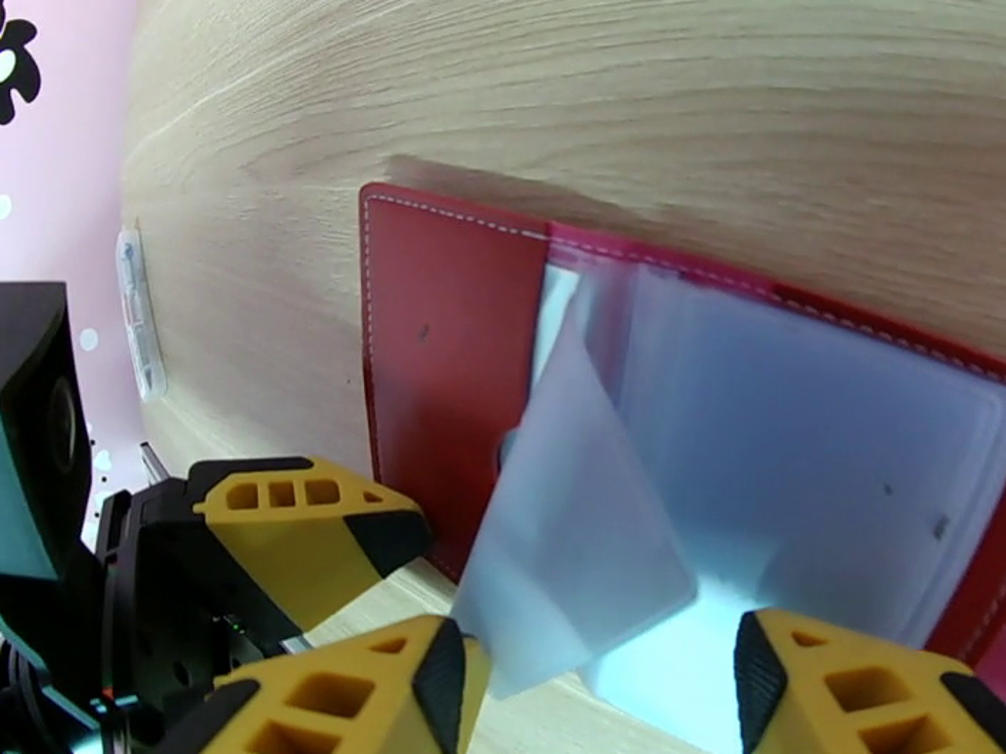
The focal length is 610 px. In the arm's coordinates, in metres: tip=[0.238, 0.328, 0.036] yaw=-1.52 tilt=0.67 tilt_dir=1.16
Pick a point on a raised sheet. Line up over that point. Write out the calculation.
Raised sheet: pixel (572, 539)
Where the gripper would land: (635, 614)
Gap right in the picture ≈ -0.012 m
Gap up in the picture ≈ 0.013 m
Picture right, in the arm's axes = (cos(yaw), sin(yaw)) = (cos(-1.52), sin(-1.52)) = (0.051, -0.999)
Picture up, in the arm's axes = (-sin(yaw), cos(yaw)) = (0.999, 0.051)
Move = gap right × picture right + gap up × picture up = -0.012 × (0.051, -0.999) + 0.013 × (0.999, 0.051) = (0.012, 0.013) m
New position = tip + move = (0.238, 0.328) + (0.012, 0.013) = (0.250, 0.341) m
Length of the move = √(0.012² + 0.013²) = 0.018 m
Already lined up (within 0.02 m)? 0.018 < 0.02, so yes
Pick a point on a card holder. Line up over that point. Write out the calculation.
Card holder: pixel (443, 339)
Where the gripper would land: (635, 614)
Gap right in the picture ≈ -0.062 m
Gap up in the picture ≈ 0.040 m
Picture right, in the arm's axes = (cos(yaw), sin(yaw)) = (cos(-1.52), sin(-1.52)) = (0.051, -0.999)
Picture up, in the arm's axes = (-sin(yaw), cos(yaw)) = (0.999, 0.051)
Move = gap right × picture right + gap up × picture up = -0.062 × (0.051, -0.999) + 0.040 × (0.999, 0.051) = (0.037, 0.064) m
New position = tip + move = (0.238, 0.328) + (0.037, 0.064) = (0.275, 0.392) m
Length of the move = √(0.037² + 0.064²) = 0.074 m
Already lined up (within 0.02 m)? 0.074 ≥ 0.02, so no
